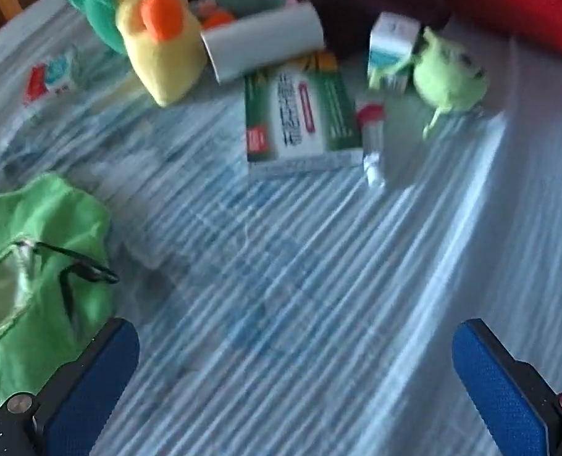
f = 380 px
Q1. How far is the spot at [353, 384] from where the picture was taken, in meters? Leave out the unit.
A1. 0.21

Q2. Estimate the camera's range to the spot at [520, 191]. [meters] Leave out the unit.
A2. 0.25

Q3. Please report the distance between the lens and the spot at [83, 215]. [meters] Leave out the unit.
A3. 0.28

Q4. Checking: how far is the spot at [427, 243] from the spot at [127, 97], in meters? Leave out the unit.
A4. 0.31

